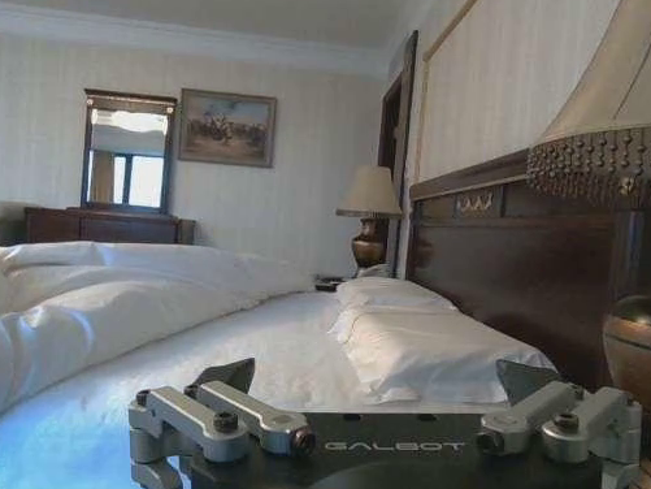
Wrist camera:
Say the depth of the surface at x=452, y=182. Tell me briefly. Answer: Maybe 209.2 cm.
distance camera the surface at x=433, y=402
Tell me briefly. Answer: Maybe 100.9 cm.
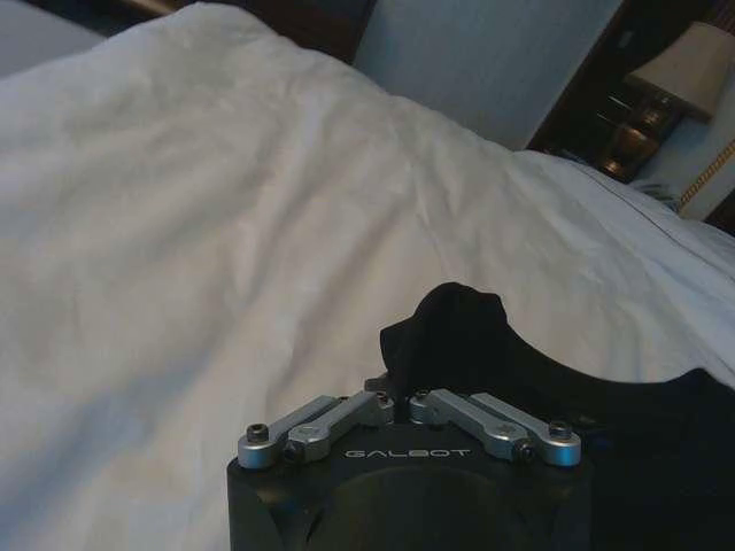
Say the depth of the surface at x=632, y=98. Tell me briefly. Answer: Maybe 307.1 cm.
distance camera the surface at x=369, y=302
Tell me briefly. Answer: Maybe 40.6 cm.
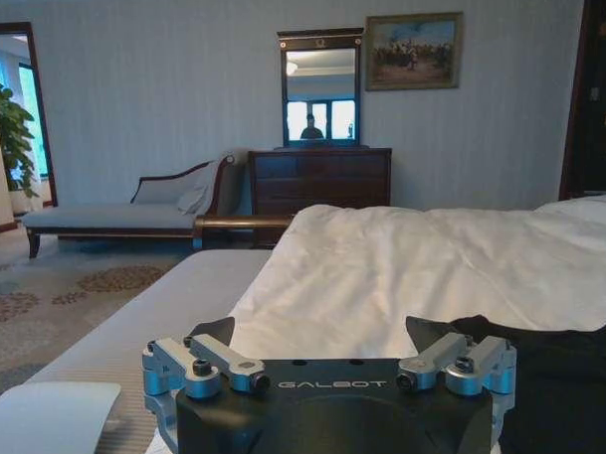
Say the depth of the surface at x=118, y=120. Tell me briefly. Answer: Maybe 375.1 cm.
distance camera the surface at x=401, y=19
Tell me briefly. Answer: Maybe 336.9 cm.
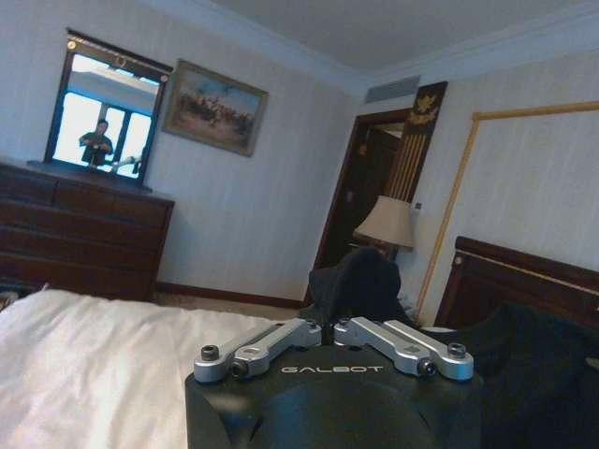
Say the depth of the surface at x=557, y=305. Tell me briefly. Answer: Maybe 170.1 cm.
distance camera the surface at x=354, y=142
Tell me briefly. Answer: Maybe 365.3 cm.
